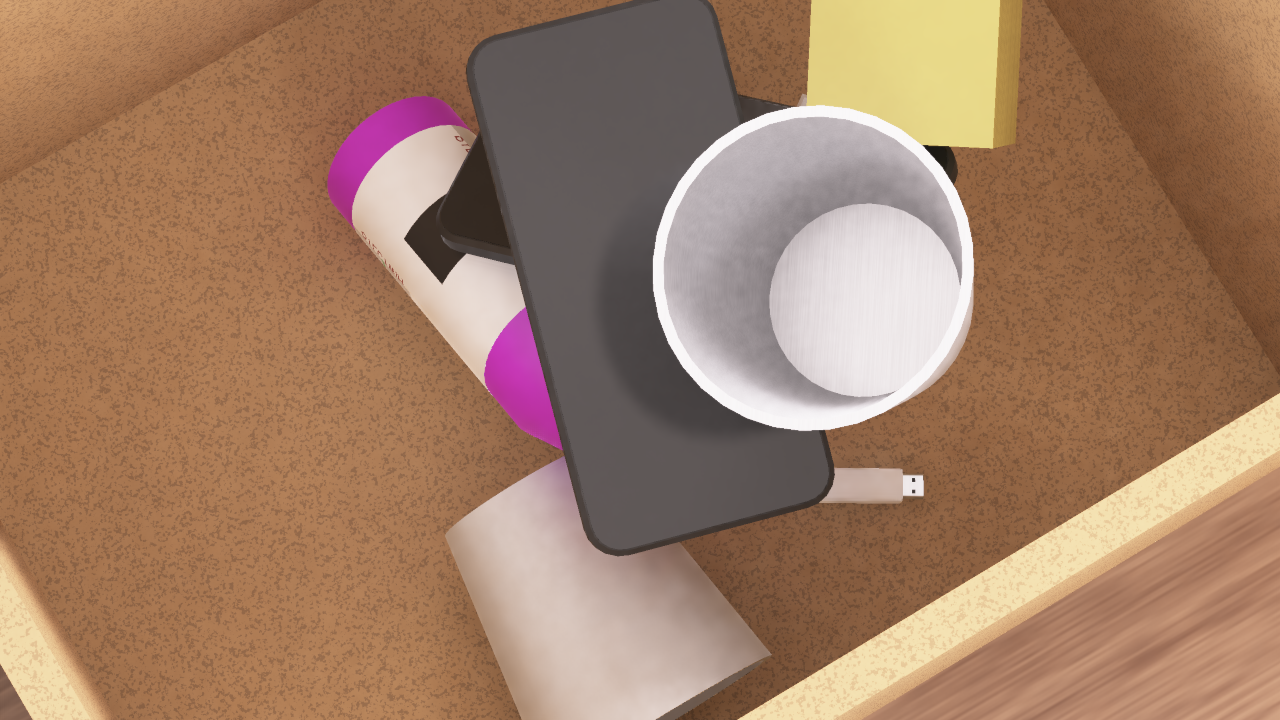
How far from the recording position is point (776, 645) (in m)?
1.317

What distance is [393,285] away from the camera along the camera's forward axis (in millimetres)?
1330

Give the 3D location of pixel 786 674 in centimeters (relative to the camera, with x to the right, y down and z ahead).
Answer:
(4.6, 9.9, 131.6)

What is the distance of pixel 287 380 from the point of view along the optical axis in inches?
52.12

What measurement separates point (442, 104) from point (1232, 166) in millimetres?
246

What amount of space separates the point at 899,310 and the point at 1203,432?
0.594ft

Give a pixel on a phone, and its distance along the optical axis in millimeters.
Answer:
[585, 267], 1212 millimeters

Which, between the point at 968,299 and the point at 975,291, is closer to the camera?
the point at 968,299

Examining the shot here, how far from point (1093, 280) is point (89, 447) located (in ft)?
1.067

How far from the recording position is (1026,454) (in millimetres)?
1331

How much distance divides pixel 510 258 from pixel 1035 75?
0.675ft

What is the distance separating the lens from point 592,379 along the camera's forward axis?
3.973 feet

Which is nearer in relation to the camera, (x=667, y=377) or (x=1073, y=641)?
(x=667, y=377)

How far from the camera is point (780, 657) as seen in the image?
1317 millimetres

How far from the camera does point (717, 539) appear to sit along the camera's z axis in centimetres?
132.2

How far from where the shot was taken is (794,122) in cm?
113.2

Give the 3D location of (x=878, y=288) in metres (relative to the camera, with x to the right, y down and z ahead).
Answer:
(0.068, -0.021, 1.195)

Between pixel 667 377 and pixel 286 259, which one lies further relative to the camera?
pixel 286 259
